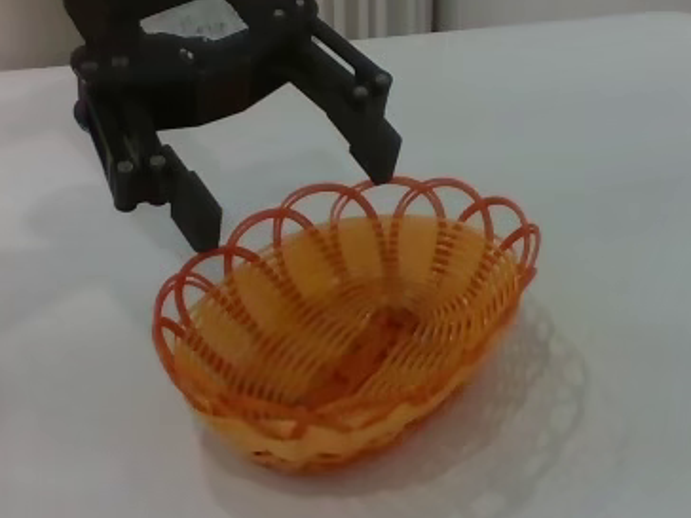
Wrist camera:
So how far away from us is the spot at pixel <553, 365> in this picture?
45.8 cm
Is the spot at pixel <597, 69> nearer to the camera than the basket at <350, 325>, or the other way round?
The basket at <350, 325>
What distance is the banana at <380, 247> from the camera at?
I can't tell, because I don't see any banana.
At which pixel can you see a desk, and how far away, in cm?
<684, 505>, 38.4 cm
